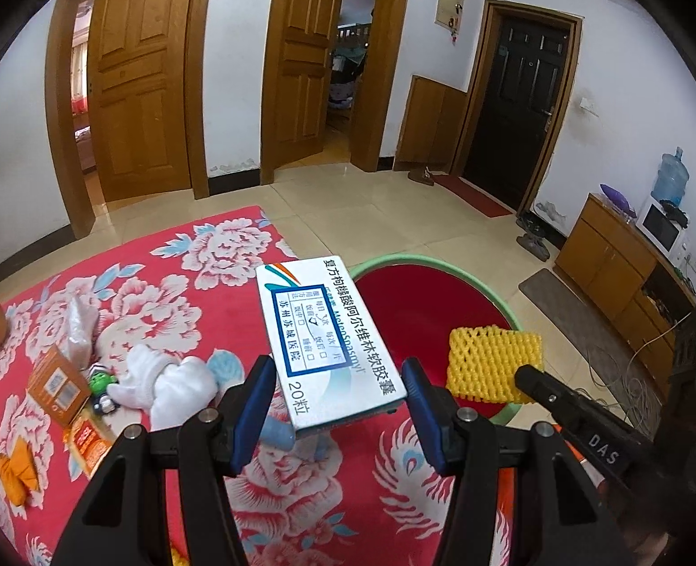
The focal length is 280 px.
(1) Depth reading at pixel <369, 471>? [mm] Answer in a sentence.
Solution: The estimated depth of pixel <369, 471> from the camera is 152 mm.
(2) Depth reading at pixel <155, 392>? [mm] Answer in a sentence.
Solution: The estimated depth of pixel <155, 392> from the camera is 132 mm.
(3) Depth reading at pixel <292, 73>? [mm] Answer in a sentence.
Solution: The estimated depth of pixel <292, 73> from the camera is 1568 mm.
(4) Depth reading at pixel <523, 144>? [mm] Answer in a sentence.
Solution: The estimated depth of pixel <523, 144> from the camera is 1866 mm.
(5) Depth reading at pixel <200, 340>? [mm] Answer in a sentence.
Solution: The estimated depth of pixel <200, 340> from the camera is 208 mm.
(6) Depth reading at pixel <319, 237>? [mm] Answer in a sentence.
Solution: The estimated depth of pixel <319, 237> from the camera is 1341 mm.
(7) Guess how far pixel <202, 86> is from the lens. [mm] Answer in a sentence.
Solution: The z-distance from the camera to pixel <202, 86> is 1074 mm.
